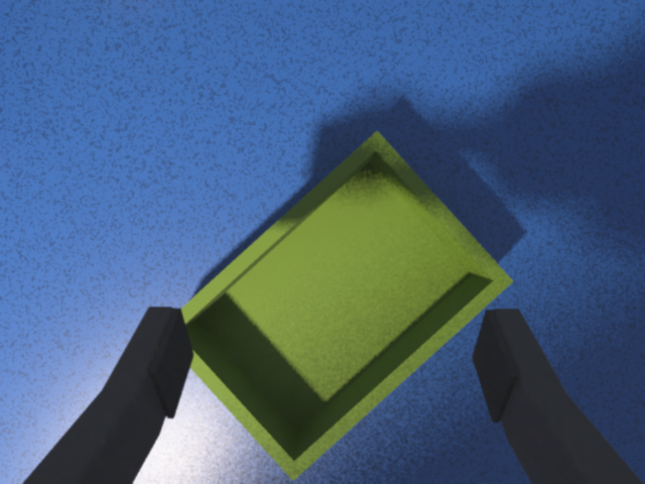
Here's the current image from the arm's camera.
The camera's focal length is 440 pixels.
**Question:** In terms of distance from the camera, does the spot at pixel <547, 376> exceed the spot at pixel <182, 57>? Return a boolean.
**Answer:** false

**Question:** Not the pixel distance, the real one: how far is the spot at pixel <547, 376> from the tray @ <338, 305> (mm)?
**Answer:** 127 millimetres

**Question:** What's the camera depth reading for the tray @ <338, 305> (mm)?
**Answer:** 224 millimetres

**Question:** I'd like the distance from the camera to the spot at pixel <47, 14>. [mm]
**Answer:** 226 millimetres

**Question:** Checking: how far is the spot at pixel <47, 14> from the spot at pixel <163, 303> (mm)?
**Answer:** 159 millimetres

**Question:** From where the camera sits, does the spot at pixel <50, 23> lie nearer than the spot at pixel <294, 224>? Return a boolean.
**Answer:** false

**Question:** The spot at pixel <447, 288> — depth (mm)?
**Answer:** 224 millimetres

